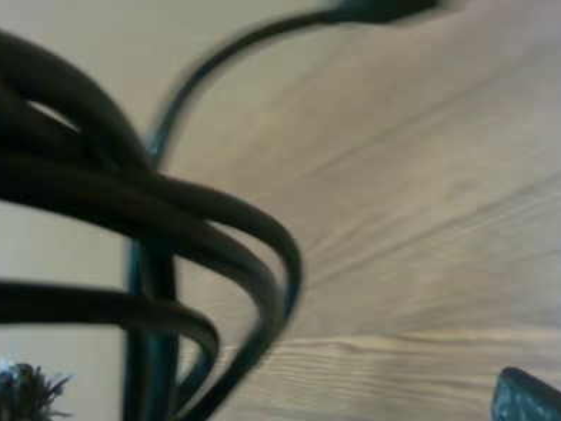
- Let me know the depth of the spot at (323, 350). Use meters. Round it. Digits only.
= 0.47
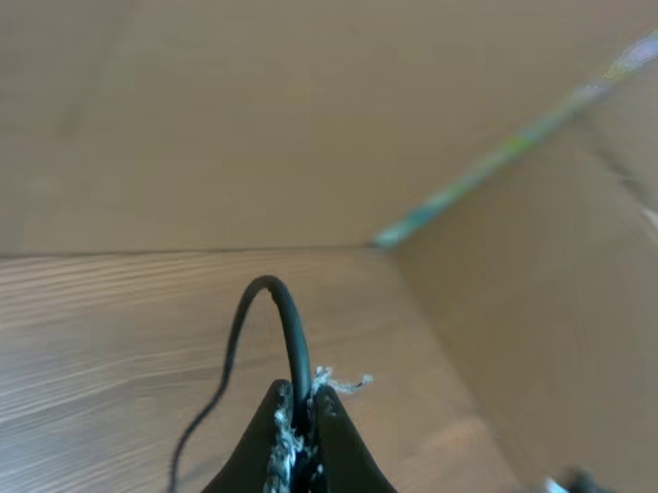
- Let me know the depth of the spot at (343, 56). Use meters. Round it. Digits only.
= 0.42
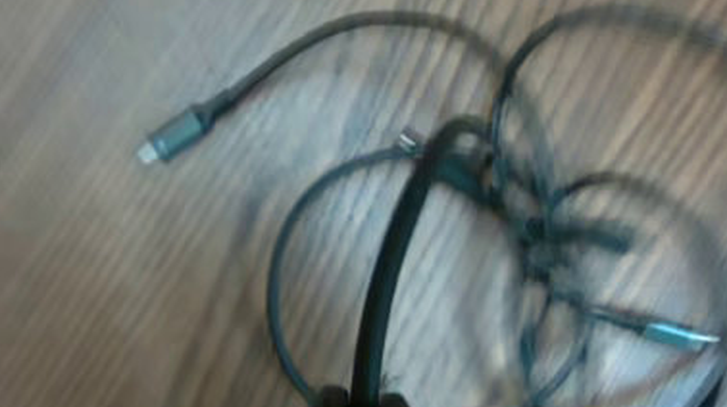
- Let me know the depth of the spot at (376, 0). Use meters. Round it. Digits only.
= 0.26
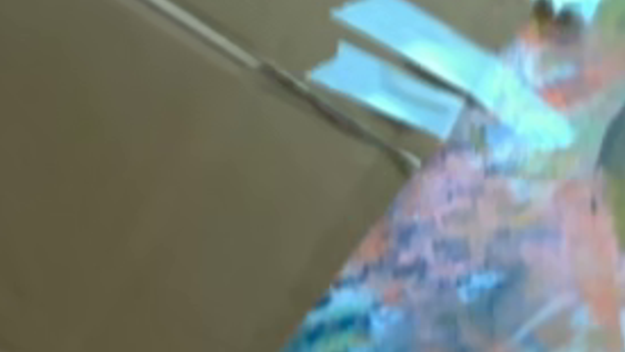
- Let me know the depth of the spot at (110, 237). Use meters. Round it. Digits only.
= 0.83
